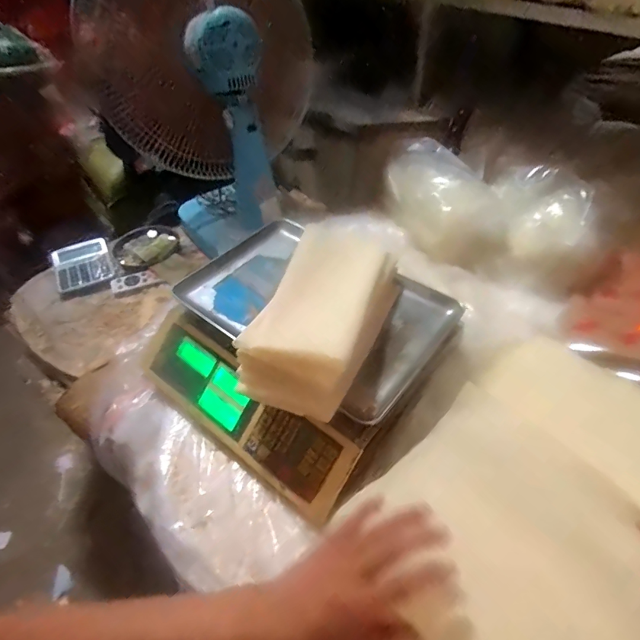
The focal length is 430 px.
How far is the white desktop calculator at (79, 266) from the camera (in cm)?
82.5
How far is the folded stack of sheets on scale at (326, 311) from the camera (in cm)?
52.1
